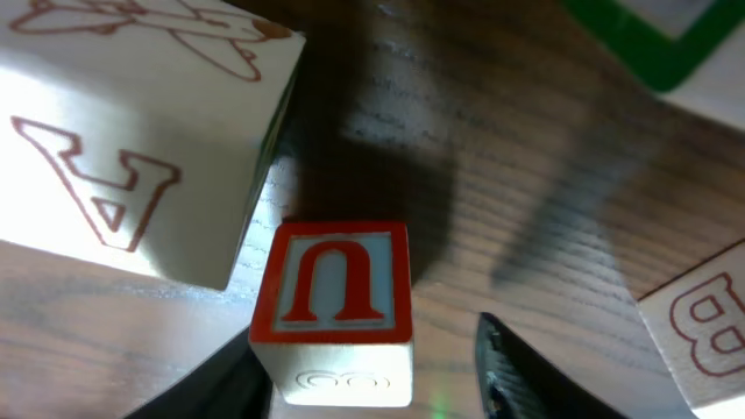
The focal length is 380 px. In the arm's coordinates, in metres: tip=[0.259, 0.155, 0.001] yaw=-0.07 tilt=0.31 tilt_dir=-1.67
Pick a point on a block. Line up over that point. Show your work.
Block: at (330, 336)
Spot straight below the gripper: (368, 346)
Offset right in the picture ≈ -0.007 m
Offset up in the picture ≈ 0.027 m
Picture right, in the arm's axes = (cos(yaw), sin(yaw)) = (cos(-0.07), sin(-0.07)) = (0.998, -0.070)
Picture up, in the arm's axes = (-sin(yaw), cos(yaw)) = (0.070, 0.998)
Move = offset right × picture right + offset up × picture up = -0.007 × (0.998, -0.070) + 0.027 × (0.070, 0.998) = (-0.005, 0.027) m
Target = tip + move = (0.259, 0.155) + (-0.005, 0.027) = (0.254, 0.182) m
Length of the move = √((-0.005)² + 0.027²) = 0.027 m
Lined up before moving (within 0.02 m)? 0.027 ≥ 0.02, so no
